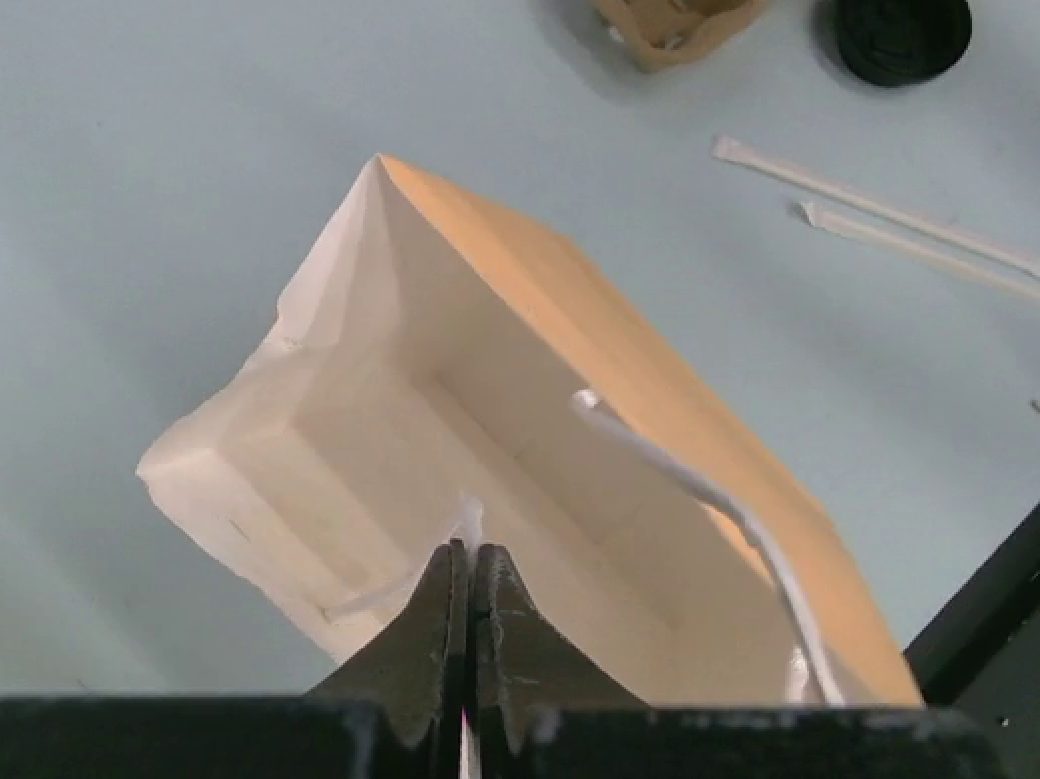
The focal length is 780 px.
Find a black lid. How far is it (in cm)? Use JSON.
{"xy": [901, 34], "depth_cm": 50.4}
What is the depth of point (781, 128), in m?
0.50
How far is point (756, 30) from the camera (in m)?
0.51
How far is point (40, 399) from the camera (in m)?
0.45
